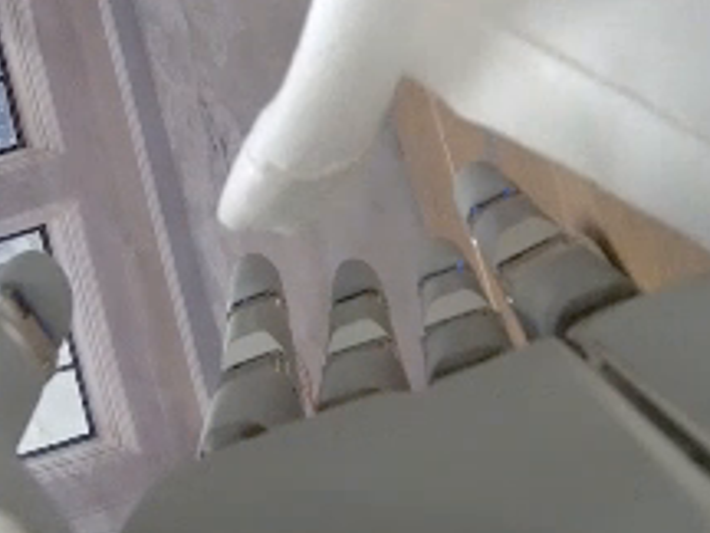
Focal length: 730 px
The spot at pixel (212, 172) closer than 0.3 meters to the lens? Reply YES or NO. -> NO
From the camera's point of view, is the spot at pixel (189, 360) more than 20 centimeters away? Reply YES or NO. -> YES
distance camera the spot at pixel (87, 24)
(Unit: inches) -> Around 22.3 inches.
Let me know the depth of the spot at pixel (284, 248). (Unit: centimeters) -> Looks like 58.8 centimeters.
